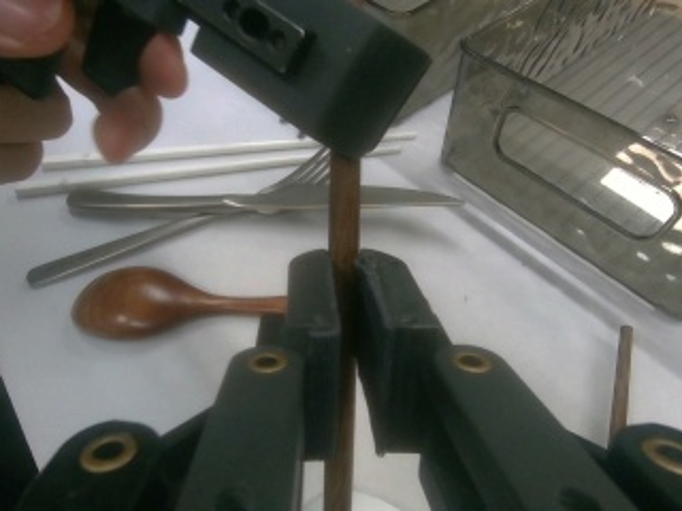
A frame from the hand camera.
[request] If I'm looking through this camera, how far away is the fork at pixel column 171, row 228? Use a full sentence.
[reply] Along the camera's viewing axis, the fork at pixel column 171, row 228 is 25.8 centimeters out.
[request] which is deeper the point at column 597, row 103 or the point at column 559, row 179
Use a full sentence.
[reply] Of the point at column 597, row 103 and the point at column 559, row 179, the camera is farther from the point at column 597, row 103.
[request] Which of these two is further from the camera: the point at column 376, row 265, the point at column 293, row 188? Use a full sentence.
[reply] Comparing the point at column 376, row 265 with the point at column 293, row 188, the object at greater depth is the point at column 293, row 188.
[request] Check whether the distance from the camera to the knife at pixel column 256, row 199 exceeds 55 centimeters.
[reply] No.
